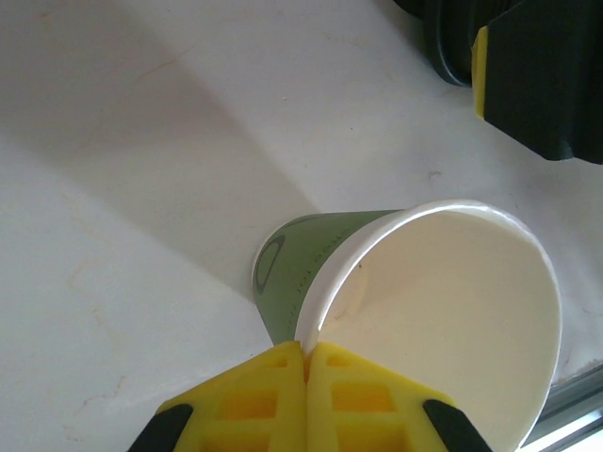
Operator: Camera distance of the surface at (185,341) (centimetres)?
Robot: ~18.6 cm
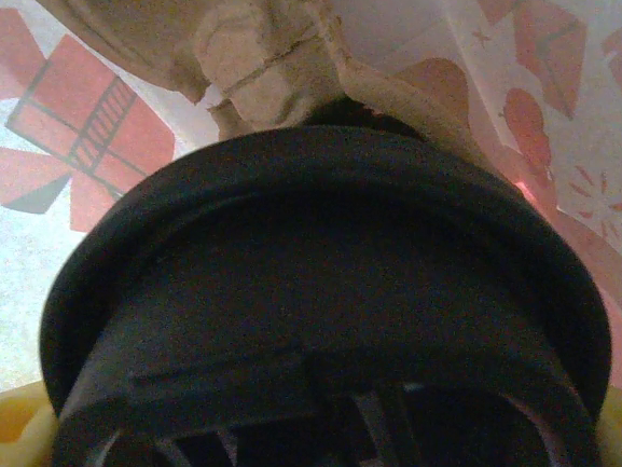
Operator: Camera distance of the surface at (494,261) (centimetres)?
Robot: ~6.5 cm
